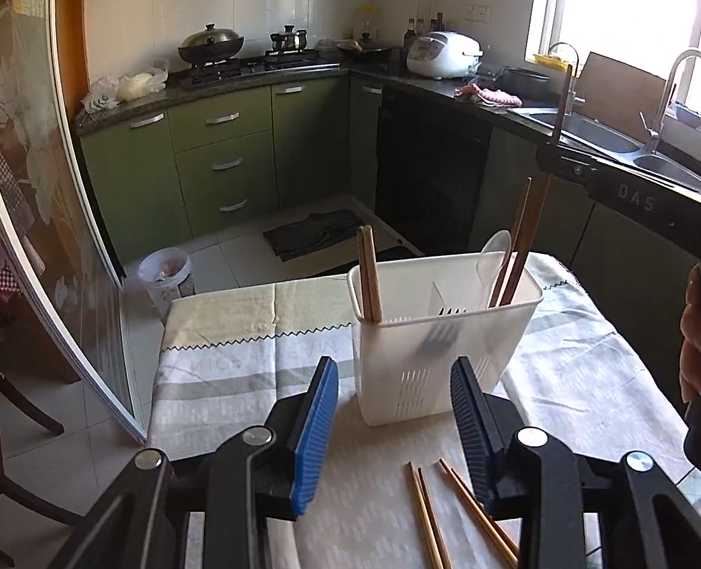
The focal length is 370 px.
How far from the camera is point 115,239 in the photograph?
1.456m

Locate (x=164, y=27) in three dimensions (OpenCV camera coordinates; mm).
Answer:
(-1008, -1294, 1372)

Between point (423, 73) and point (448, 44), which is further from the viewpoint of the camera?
point (423, 73)

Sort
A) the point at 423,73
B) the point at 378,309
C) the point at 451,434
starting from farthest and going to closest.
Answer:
the point at 423,73 > the point at 451,434 > the point at 378,309

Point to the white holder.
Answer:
(443, 364)

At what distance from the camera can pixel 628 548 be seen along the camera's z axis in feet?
0.133

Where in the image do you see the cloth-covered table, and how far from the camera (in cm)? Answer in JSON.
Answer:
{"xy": [229, 364], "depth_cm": 39.7}

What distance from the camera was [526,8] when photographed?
3.757 feet

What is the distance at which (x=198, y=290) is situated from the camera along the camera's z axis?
1.537m

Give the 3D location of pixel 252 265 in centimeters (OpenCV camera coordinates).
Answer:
(-45.9, -8.6, 167.2)

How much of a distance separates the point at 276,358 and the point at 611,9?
68.22 inches

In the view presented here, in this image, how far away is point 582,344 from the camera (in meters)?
0.403

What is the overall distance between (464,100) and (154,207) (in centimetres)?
135.2

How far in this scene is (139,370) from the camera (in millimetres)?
1206

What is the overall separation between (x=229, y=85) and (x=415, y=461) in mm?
1532

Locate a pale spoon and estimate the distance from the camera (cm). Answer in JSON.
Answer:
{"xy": [494, 254], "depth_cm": 28.7}

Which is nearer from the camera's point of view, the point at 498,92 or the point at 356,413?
the point at 356,413

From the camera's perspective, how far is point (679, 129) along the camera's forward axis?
32.21 inches

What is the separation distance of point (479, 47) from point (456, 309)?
1.717 metres

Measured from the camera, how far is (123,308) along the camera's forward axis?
4.679ft
